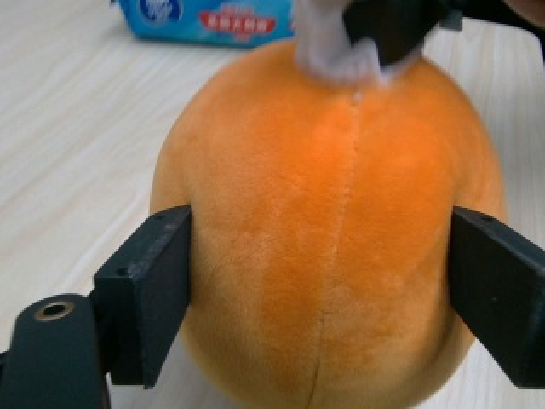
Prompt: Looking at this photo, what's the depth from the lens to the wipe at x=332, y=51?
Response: 8.0 cm.

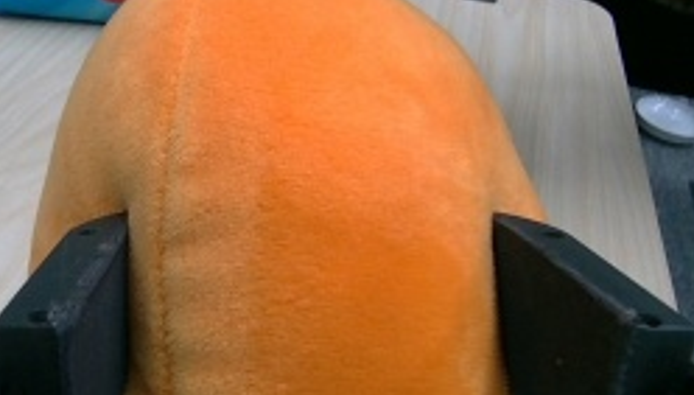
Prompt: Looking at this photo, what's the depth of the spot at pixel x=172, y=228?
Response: 7.4 cm.

